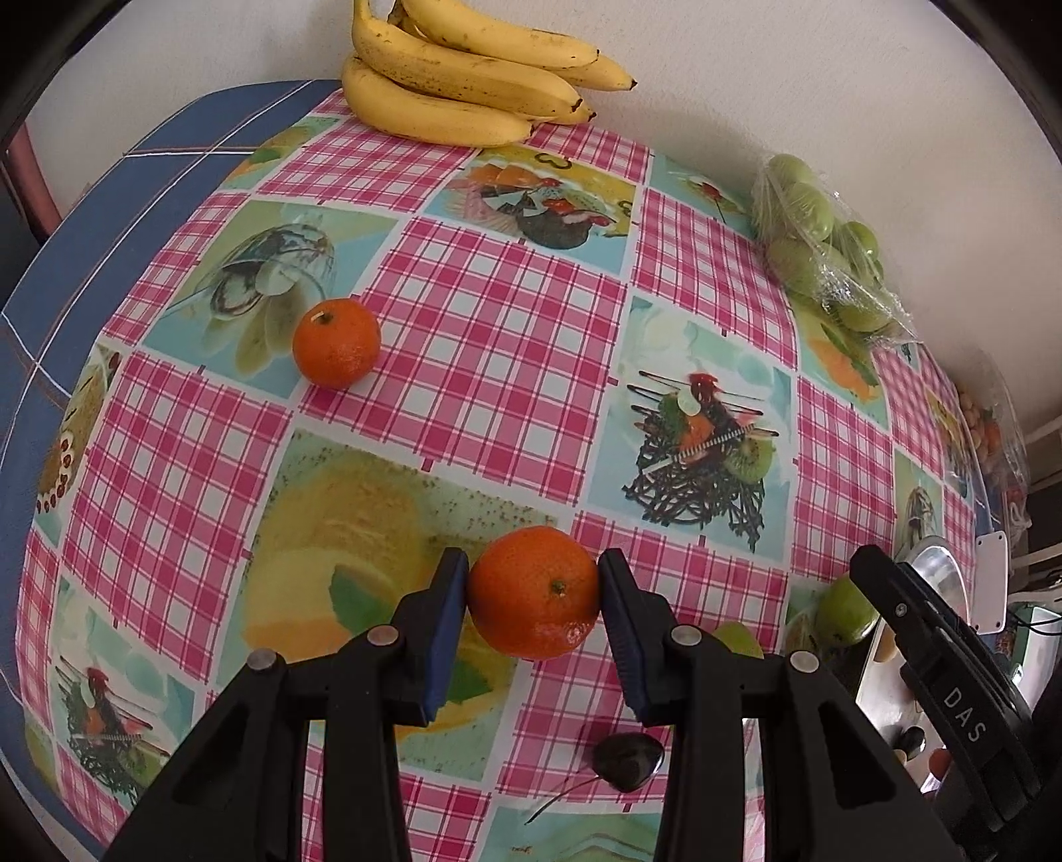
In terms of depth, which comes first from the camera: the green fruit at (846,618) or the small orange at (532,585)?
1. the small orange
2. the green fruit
1. the small orange
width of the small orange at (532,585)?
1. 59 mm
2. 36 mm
2. 36 mm
